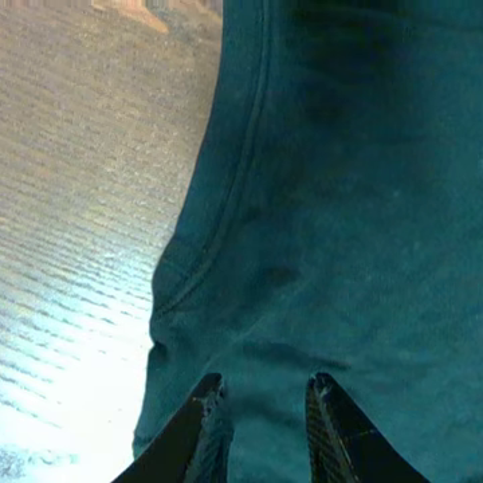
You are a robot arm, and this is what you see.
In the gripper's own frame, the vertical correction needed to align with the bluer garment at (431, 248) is 23mm down.
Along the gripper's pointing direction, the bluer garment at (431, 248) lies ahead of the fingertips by 117mm.
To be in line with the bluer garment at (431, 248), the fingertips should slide 79mm right.
